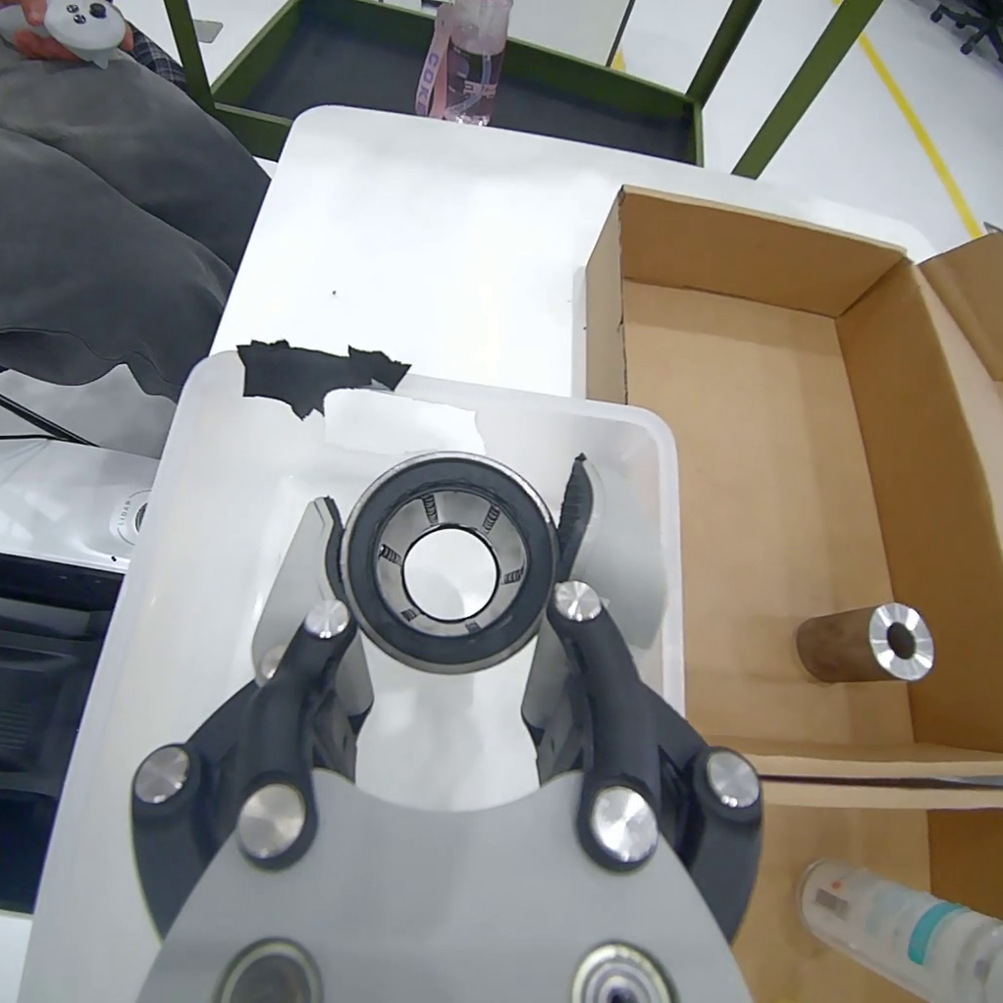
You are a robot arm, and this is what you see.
When adding a border on one side to centre the white tray at <182, 472>, which side gets the border, left or right?
[A] right [B] left
[B] left
In a list sorted by increasing x-coordinate, would an object exactly at the image centre come after or before the cardboard box at <739, 411>?
[A] after [B] before
[B] before
